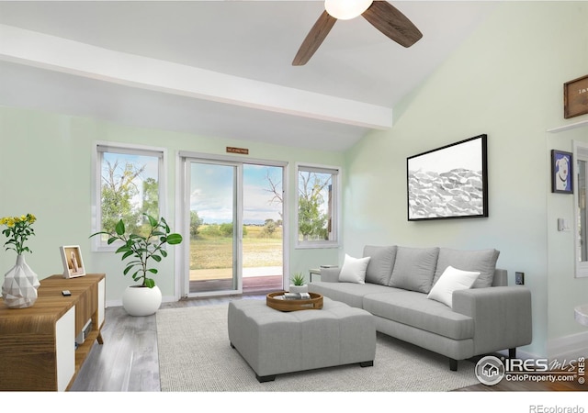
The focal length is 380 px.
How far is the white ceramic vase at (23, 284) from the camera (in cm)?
200.4
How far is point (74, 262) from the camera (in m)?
3.33
